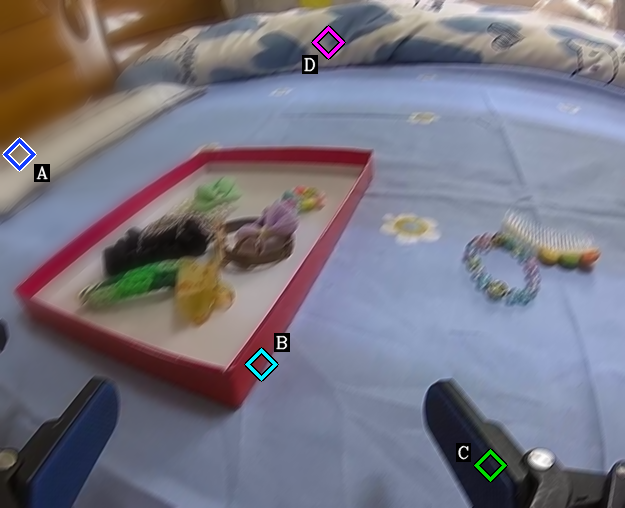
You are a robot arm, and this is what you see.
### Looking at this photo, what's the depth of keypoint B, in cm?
About 17.9 cm

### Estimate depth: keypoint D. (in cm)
About 84.7 cm

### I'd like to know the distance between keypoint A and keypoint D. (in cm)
About 78.5 cm

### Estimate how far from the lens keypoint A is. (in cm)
About 57.1 cm

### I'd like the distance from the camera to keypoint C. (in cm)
About 6.8 cm

